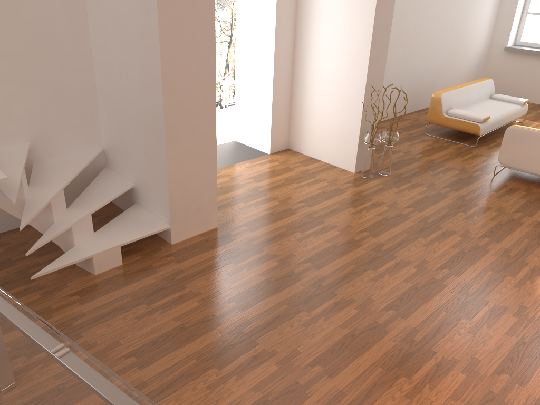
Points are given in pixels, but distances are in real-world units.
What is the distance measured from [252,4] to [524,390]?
4.85 m

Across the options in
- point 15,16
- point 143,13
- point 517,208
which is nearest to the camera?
point 143,13

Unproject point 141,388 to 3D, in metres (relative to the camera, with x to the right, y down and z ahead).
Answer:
(-0.73, 1.05, 2.64)

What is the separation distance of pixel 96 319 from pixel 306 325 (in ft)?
4.62

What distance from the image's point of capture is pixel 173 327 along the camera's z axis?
3.10 meters

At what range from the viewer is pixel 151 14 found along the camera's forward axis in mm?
3284

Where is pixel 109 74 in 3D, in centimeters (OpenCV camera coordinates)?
(-137, -109, 399)

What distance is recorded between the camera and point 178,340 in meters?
3.00

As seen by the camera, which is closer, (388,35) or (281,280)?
(281,280)

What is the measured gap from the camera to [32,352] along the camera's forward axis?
185 centimetres

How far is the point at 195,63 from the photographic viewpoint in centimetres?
357

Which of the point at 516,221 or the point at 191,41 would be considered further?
the point at 516,221

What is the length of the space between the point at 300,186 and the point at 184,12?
95.8 inches

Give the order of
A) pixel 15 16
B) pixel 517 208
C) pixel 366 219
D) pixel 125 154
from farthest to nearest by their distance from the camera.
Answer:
pixel 517 208 > pixel 366 219 > pixel 125 154 > pixel 15 16

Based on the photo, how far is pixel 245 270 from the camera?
3.73 m

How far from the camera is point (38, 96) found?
12.9ft

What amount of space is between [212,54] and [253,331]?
2.12 meters

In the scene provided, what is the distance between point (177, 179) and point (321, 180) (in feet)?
6.89

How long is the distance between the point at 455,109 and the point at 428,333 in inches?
188

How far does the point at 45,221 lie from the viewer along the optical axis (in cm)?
354

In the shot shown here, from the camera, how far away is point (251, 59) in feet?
19.5

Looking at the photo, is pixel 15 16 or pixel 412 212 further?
pixel 412 212

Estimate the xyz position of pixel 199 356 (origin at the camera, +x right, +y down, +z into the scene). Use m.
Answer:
(-0.43, 0.95, 2.88)
